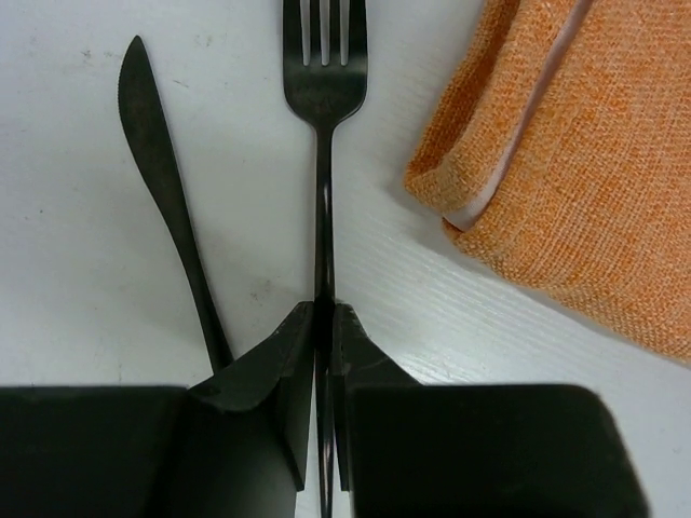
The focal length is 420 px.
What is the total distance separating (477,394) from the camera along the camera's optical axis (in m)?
0.034

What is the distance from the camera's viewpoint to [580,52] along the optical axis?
109 mm

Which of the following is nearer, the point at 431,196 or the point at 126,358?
the point at 431,196

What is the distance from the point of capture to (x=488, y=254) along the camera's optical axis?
0.389 feet

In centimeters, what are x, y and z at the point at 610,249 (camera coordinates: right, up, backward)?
(7.6, 0.4, -12.1)

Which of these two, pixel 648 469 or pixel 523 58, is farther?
pixel 648 469

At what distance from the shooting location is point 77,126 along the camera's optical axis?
139mm

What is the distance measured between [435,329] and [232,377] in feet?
0.290

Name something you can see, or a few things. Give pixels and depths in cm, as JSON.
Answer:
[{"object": "black knife", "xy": [162, 205], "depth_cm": 14.2}, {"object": "black fork", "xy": [323, 162], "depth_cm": 13.7}, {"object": "folded orange placemat", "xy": [572, 183], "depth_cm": 11.5}]

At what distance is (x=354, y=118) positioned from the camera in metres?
0.136

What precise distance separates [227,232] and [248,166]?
0.078 ft

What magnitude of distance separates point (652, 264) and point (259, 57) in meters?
0.136

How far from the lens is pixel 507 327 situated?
151 mm

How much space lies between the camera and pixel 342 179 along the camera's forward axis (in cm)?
14.1

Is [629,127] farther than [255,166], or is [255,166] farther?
[255,166]

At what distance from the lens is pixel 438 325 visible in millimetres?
151

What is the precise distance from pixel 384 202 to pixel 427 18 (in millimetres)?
58

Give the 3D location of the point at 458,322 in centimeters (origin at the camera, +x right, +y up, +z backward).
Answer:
(3.9, -2.0, -15.1)
